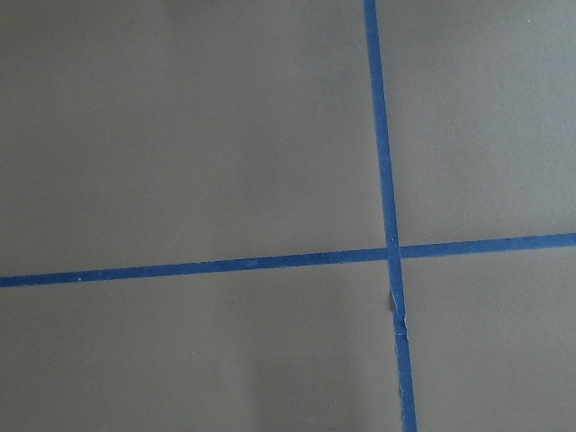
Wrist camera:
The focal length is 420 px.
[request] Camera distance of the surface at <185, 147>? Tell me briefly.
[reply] Maybe 38 centimetres.
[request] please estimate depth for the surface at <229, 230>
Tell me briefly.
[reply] Approximately 37 centimetres.
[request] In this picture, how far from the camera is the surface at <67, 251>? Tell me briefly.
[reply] It's roughly 39 centimetres from the lens.
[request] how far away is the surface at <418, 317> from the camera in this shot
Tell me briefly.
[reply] About 33 centimetres.
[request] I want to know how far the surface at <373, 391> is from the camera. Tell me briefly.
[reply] Around 33 centimetres.
